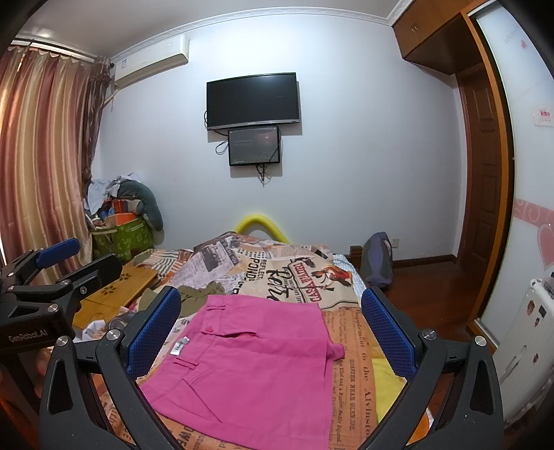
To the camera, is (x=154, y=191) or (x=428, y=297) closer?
(x=428, y=297)

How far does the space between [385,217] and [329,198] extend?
1.813 feet

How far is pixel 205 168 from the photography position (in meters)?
1.690

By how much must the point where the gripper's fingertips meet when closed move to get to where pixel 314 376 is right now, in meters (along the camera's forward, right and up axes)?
(0.194, 0.081, -0.238)

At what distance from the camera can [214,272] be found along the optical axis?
855 millimetres

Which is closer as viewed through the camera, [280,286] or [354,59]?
[280,286]

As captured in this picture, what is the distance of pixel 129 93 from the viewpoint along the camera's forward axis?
1510mm

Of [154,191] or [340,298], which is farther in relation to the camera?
[154,191]

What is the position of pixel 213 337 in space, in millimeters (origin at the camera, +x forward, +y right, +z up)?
(411, -124, -234)

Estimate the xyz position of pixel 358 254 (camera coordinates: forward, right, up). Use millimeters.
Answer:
(1127, 491, -139)

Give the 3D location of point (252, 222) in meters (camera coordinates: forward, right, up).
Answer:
(1.759, -0.150, 0.056)

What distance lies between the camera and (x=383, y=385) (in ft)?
0.969

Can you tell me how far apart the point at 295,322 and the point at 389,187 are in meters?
1.601

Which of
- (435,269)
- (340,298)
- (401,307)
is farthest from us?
(435,269)

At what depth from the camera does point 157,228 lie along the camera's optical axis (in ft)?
5.808

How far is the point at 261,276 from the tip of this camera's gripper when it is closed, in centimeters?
70.4

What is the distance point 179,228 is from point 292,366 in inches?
69.18

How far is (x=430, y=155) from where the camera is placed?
150.7cm

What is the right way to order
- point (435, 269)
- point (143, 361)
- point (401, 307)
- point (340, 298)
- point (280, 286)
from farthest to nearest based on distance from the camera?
point (435, 269) > point (401, 307) > point (280, 286) > point (340, 298) > point (143, 361)

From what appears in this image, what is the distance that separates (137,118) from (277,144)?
143.7 centimetres

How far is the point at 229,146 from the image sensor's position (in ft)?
5.104

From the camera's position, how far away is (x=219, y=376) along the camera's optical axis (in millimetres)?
293

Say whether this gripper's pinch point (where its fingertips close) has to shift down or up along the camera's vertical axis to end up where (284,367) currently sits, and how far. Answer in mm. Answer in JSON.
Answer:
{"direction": "down", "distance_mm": 224}

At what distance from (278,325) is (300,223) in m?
1.338

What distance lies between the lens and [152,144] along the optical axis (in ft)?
5.420

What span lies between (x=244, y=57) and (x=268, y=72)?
27.6cm

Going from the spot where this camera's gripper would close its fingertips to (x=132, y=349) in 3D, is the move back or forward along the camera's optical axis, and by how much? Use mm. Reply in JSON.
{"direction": "back", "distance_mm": 69}
